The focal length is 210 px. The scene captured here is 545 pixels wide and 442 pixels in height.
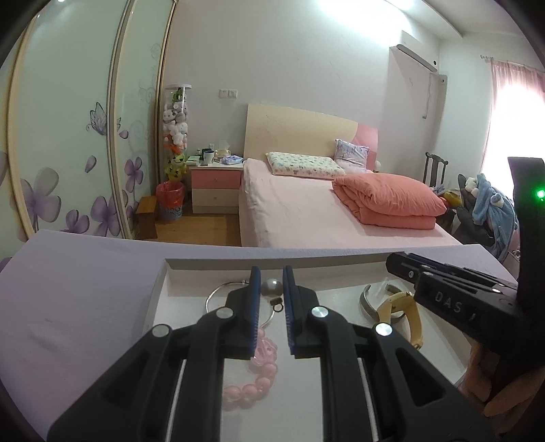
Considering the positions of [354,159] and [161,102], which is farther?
[354,159]

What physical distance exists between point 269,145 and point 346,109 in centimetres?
95.7

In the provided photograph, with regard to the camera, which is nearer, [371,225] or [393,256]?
[393,256]

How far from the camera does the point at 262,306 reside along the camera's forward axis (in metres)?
0.204

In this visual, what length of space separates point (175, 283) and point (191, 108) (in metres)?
2.001

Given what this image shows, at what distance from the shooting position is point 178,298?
0.643ft

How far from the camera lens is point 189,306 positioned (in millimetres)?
191

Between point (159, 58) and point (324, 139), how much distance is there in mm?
1863

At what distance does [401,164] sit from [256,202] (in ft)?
7.394

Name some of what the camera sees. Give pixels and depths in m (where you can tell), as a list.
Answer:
- pink bed (306, 211): 1.166 m
- nightstand (214, 190): 1.783 m
- flowered wardrobe (68, 153)
- small dark ring (277, 302)
- thin silver hoop (213, 295)
- white tray (163, 289): 0.184 m

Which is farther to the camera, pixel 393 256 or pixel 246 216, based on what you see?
pixel 246 216

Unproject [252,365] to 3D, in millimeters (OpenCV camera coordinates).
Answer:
(-16, 119, 143)

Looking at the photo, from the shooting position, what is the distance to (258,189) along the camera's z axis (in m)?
1.349

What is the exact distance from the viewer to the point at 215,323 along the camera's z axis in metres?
0.067

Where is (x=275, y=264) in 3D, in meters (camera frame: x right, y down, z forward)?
(0.004, 0.048, 0.233)

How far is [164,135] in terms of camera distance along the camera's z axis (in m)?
1.616

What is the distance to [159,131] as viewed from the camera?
1.665m

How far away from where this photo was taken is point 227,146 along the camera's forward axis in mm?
1899
